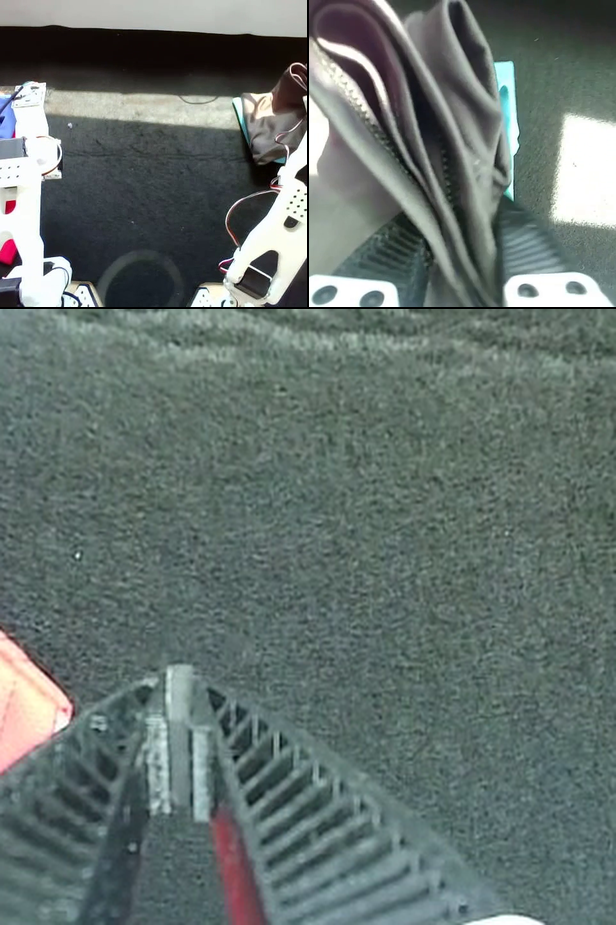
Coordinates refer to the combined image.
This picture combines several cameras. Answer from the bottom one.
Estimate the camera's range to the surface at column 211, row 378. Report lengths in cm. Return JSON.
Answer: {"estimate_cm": 17.3}
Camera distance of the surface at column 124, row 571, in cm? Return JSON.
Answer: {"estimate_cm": 18.2}
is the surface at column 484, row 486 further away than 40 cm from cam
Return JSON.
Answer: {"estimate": false}
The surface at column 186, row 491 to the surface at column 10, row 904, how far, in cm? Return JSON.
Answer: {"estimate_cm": 10.6}
